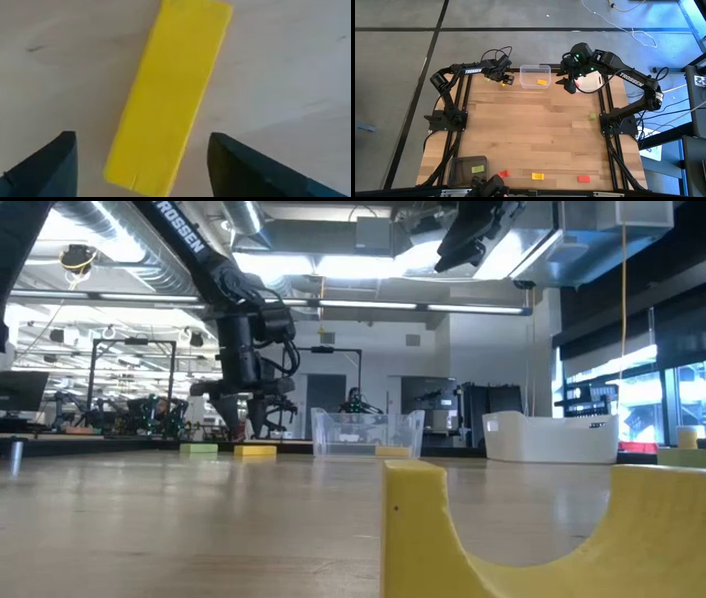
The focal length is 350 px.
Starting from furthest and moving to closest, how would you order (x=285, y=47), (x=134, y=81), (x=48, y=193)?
(x=285, y=47)
(x=134, y=81)
(x=48, y=193)

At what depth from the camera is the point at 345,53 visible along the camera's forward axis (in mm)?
152

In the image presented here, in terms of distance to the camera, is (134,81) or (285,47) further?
(285,47)

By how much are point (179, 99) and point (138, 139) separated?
2.0 cm

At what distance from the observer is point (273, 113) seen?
0.149m

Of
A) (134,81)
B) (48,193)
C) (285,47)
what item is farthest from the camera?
(285,47)

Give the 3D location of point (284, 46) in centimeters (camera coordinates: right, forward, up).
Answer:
(4.1, 14.7, 2.1)

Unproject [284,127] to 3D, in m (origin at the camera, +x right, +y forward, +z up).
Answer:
(0.042, 0.150, -0.011)

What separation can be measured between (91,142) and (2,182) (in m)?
0.068

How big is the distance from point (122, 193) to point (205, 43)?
6.7 cm

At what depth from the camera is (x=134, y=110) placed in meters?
0.126

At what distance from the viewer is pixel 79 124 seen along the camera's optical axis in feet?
0.443

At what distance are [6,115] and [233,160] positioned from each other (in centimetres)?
8.9

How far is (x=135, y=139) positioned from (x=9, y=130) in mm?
51

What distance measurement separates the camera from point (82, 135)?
0.445 feet

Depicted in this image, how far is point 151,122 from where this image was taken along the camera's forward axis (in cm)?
12.7

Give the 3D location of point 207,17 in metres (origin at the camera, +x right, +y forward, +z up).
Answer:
(0.011, 0.128, 0.029)

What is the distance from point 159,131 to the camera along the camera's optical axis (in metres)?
0.128

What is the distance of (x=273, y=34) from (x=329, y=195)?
84 mm

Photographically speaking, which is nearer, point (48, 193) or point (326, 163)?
point (48, 193)

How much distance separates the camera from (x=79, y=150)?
13.6 centimetres

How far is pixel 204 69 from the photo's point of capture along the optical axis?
0.129m
